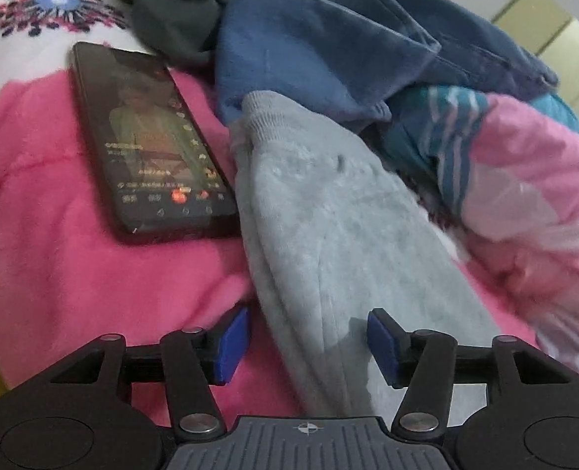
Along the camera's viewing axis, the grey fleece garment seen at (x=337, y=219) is 197 mm out.
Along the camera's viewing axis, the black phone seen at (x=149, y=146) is 181 mm out.
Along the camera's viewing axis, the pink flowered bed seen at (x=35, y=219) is 134 mm out.
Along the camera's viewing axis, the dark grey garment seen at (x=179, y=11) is 256 mm out.
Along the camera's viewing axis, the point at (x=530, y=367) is 76 mm out.
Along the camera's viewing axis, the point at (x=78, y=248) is 134 mm out.
